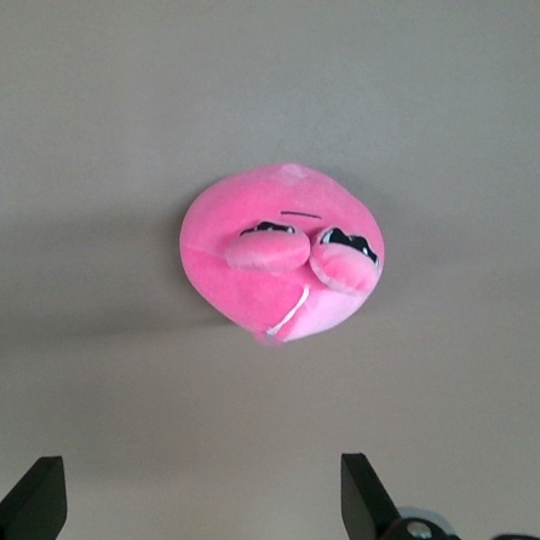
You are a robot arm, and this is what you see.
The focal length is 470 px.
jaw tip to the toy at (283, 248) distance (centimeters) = 18.8
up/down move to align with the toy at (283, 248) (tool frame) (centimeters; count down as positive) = -7.1
